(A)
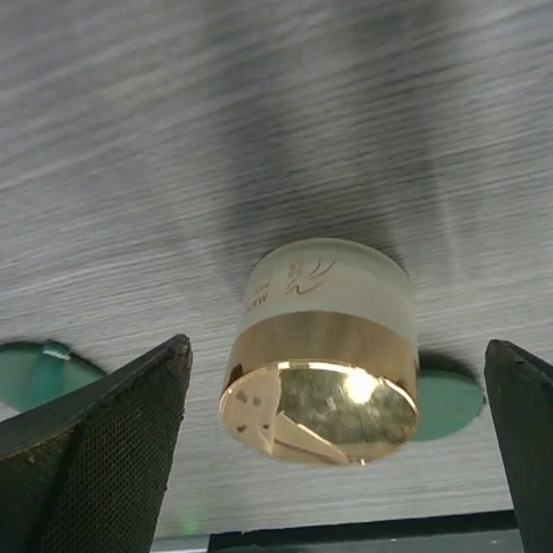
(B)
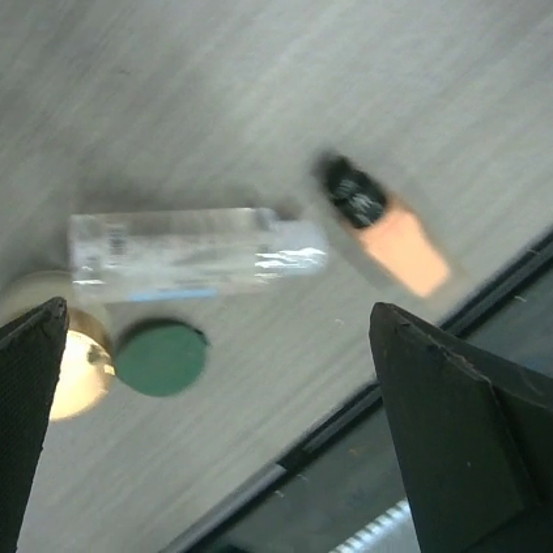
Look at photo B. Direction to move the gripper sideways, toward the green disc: left.
